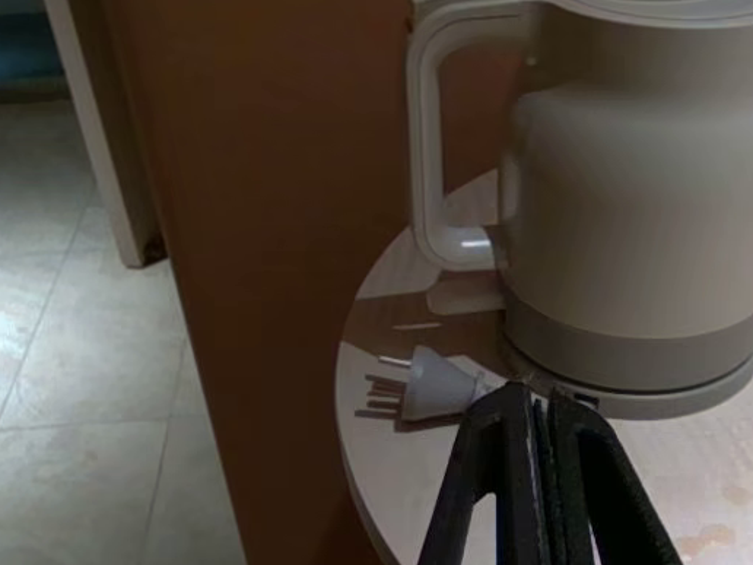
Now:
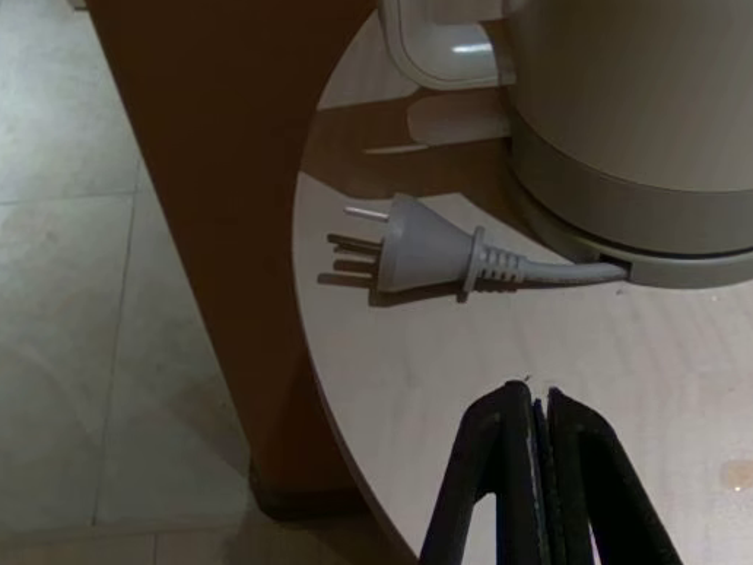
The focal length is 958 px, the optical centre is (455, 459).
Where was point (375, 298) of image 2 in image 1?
[400, 426]
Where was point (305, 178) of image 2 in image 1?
[346, 346]
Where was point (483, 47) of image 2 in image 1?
[484, 243]
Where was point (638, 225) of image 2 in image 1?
[604, 368]
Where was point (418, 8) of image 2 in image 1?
[437, 214]
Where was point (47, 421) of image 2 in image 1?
out of view
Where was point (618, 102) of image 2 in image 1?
[581, 274]
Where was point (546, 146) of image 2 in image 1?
[531, 311]
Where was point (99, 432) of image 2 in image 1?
out of view
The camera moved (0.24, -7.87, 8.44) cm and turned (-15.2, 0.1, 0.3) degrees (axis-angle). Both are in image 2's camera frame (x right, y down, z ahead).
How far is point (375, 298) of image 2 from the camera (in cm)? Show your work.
In image 1: (400, 426)
Lens distortion: small
Corrected for the turn = (400, 426) rotated by (15.2, -0.1, -0.3) degrees = (395, 163)
Shift in y = 163 − 298 = -135 px
Pixels from centre = 163 − 459 = -296 px
Depth = (focal length × move down − pixels from centre × move ahead) ÷ shift = (958 × (-7.87) − (-296) × 8.44) ÷ (-135) = (-7539.46 − (-2498.24)) ÷ (-135) = -5041.22 ÷ (-135) = 37.3 cm
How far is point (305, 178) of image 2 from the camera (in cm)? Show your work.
In image 1: (346, 346)
Lens distortion: small
Corrected for the turn = (346, 346) rotated by (15.2, -0.1, -0.3) degrees = (335, 74)
Shift in y = 74 − 178 = -104 px
Pixels from centre = 74 − 459 = -385 px
Depth = (focal length × move down − pixels from centre × move ahead) ÷ shift = (958 × (-7.87) − (-385) × 8.44) ÷ (-104) = (-7539.46 − (-3249.4)) ÷ (-104) = -4290.06 ÷ (-104) = 41.3 cm
